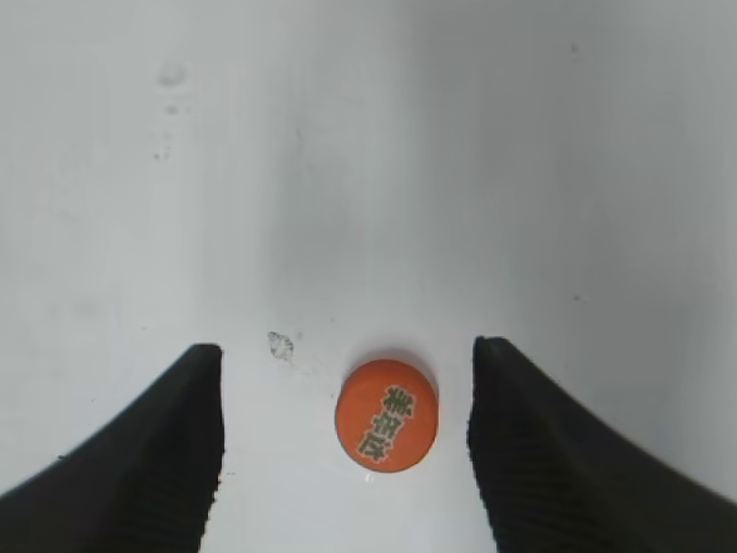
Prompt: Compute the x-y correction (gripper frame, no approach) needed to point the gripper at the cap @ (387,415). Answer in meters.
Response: right 0.011 meters, then down 0.033 meters

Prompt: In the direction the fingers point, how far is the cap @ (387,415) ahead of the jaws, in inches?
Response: 1.3 inches

